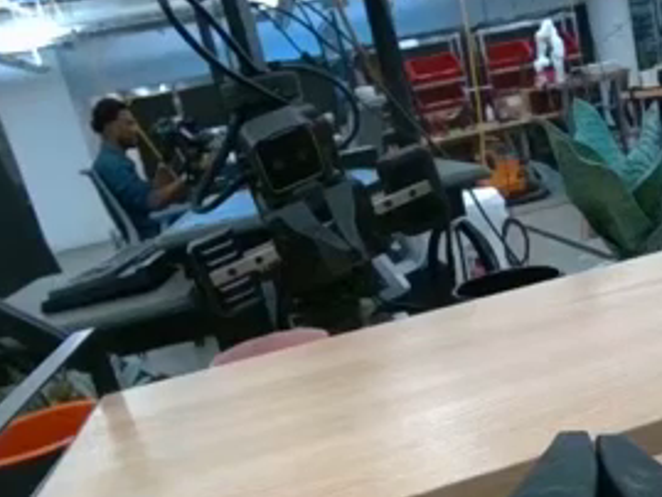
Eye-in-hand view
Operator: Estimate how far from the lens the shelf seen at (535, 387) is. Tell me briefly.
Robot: Around 29.6 cm.
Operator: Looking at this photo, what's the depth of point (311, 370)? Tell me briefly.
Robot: 39.0 cm, roughly.
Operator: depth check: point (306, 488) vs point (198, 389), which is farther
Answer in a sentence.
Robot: Point (198, 389), it's more distant.
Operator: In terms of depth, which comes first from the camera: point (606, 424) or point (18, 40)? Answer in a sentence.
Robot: It's point (606, 424).
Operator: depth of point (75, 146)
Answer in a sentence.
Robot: It's 362.0 cm away.
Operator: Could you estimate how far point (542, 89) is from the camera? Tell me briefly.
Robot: About 342.0 cm.
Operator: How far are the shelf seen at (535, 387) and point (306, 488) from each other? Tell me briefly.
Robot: Estimated: 9.4 cm.
